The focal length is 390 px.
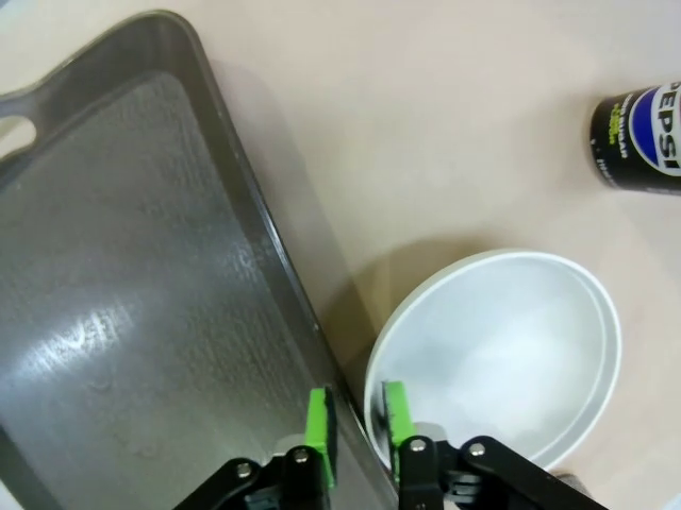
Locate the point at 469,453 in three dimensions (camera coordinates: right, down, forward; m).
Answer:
(0.036, 0.049, 0.087)

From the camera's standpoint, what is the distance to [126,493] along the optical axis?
19.0 cm

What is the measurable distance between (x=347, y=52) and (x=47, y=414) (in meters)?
0.260

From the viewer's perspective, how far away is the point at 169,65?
148 millimetres

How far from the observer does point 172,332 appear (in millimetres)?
172

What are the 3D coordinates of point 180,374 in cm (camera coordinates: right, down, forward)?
(-7.5, 5.5, 17.7)

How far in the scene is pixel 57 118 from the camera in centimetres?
14.6

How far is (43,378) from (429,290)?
21.2 cm

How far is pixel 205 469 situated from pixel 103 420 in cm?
6.5

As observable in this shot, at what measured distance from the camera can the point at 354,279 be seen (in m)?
0.179

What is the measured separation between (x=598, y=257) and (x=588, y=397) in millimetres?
89

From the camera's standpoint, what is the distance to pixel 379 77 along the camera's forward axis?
162 millimetres

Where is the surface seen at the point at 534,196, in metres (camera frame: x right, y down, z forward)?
(0.107, -0.036, 0.183)

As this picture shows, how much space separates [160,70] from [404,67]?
0.112 metres

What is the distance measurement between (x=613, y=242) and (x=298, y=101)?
0.204 meters

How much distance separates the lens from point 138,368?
0.175 metres

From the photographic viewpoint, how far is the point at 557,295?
155 mm

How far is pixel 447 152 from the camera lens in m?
0.172
